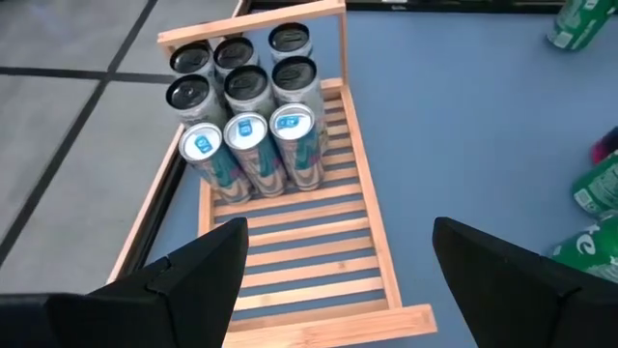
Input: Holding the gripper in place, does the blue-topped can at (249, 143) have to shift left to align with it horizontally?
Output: no
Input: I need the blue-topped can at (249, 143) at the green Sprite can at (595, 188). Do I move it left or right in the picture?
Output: right
